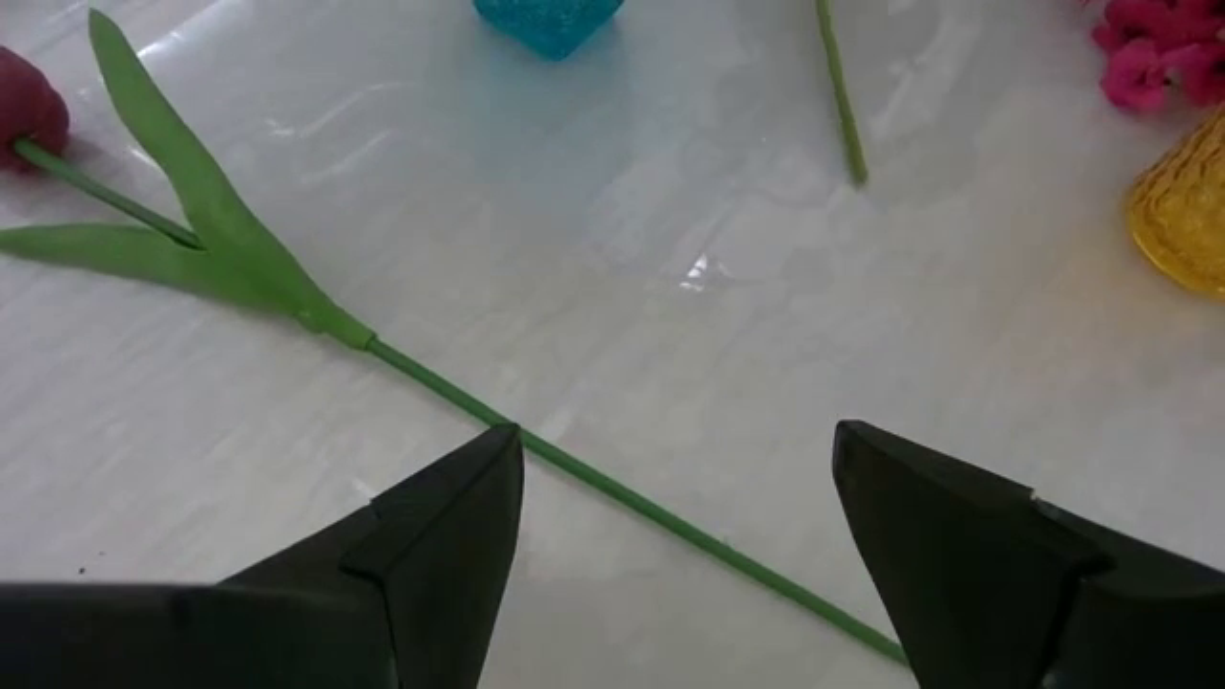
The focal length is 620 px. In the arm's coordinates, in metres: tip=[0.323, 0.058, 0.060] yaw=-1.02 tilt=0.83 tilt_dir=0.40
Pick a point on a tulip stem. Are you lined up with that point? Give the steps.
Tulip stem: at (573, 469)
Spot straight below the gripper: (618, 527)
Error right in the image ≈ -0.014 m
Error up in the image ≈ 0.014 m
Image right, in the arm's axes = (cos(yaw), sin(yaw)) = (cos(-1.02), sin(-1.02)) = (0.523, -0.852)
Image up, in the arm's axes = (-sin(yaw), cos(yaw)) = (0.852, 0.523)
Move = error right × image right + error up × image up = -0.014 × (0.523, -0.852) + 0.014 × (0.852, 0.523) = (0.005, 0.019) m
New position = tip + move = (0.323, 0.058) + (0.005, 0.019) = (0.328, 0.077) m
Distance to move = √(0.005² + 0.019²) = 0.01965 m
Lined up (within 0.02 m)? 0.01965 < 0.02, so yes
